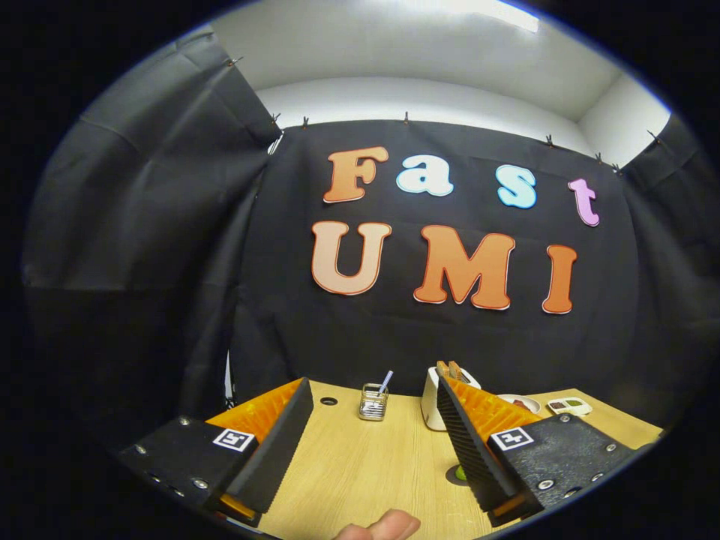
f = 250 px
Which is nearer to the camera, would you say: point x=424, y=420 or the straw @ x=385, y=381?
point x=424, y=420
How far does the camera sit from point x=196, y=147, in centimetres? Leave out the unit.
59.4
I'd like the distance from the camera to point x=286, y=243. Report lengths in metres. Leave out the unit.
0.953
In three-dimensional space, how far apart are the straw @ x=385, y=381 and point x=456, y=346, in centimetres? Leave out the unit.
28.4
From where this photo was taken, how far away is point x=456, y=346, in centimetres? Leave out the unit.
74.5
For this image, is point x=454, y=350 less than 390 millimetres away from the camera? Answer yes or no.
No.
